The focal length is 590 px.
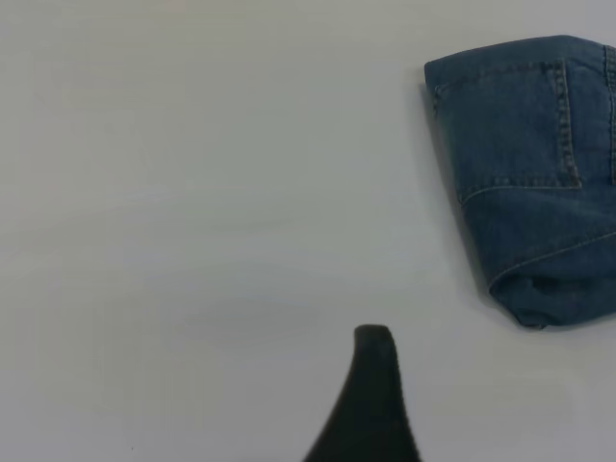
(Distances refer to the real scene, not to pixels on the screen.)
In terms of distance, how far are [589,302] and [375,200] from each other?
0.629ft

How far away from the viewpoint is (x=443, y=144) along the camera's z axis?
540mm

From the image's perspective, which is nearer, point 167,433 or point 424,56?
point 167,433

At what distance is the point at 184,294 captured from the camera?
46.8 centimetres

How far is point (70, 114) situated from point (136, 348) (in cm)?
23.5

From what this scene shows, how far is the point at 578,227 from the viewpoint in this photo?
474mm

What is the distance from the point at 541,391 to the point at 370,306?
0.145 m

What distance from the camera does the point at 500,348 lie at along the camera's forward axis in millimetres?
471

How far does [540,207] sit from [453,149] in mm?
88

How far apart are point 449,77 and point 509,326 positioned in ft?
0.765

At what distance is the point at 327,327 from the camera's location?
0.467m

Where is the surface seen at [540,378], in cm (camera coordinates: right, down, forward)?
(17.5, 10.9, 46.1)

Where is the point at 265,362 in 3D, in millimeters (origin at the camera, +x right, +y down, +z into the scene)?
(-38, 95, 449)

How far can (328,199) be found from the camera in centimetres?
52.7

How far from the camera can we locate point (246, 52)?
598 mm

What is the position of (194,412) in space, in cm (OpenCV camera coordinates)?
(-8.6, 12.6, 42.9)

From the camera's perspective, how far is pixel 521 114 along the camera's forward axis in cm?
51.4

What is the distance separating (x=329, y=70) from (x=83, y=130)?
24.4 centimetres

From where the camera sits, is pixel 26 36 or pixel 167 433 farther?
pixel 26 36

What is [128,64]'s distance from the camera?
1.881 feet

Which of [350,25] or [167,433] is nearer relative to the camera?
[167,433]
